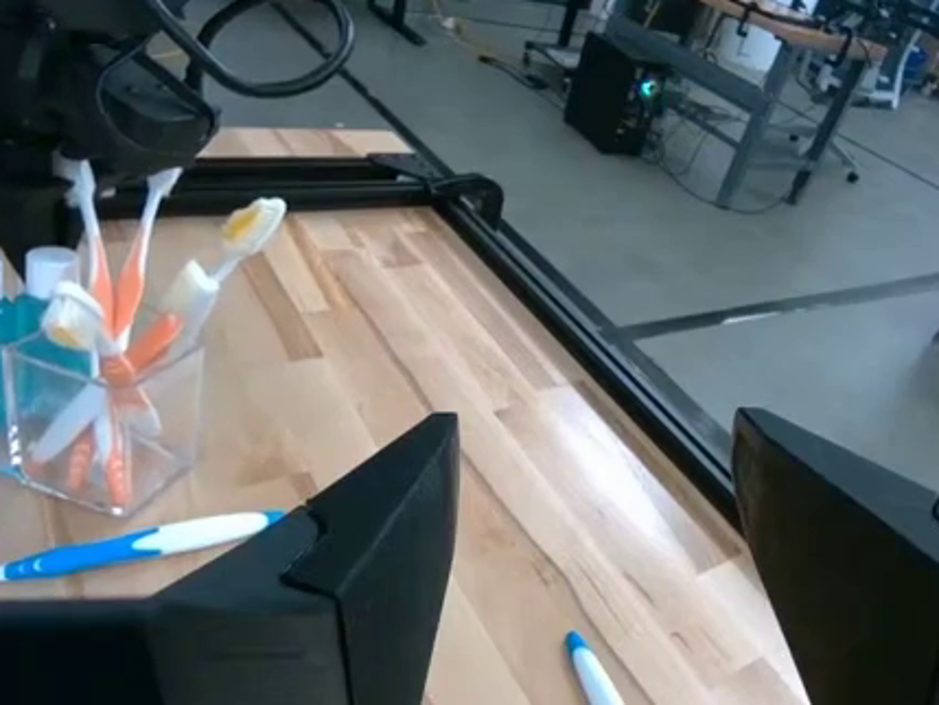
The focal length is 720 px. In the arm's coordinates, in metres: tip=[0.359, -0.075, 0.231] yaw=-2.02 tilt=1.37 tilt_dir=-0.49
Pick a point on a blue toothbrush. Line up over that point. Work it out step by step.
Blue toothbrush: pixel (62, 559)
Where the gripper would land: below the picture
Offset right in the picture: about -0.182 m
Offset up in the picture: about 0.131 m
Picture right, in the arm's axes = (cos(yaw), sin(yaw)) = (cos(-2.02), sin(-2.02)) = (-0.434, -0.901)
Picture up, in the arm's axes = (-sin(yaw), cos(yaw)) = (0.901, -0.434)
Move = offset right * picture right + offset up * picture up = -0.182 * (-0.434, -0.901) + 0.131 * (0.901, -0.434) = (0.197, 0.107) m
Goal = tip + move = (0.359, -0.075) + (0.197, 0.107) = (0.556, 0.032) m
Distance to move = sqrt(0.197^2 + 0.107^2) = 0.224 m
Already lined up (within 0.02 m)? 0.224 >= 0.02, so no
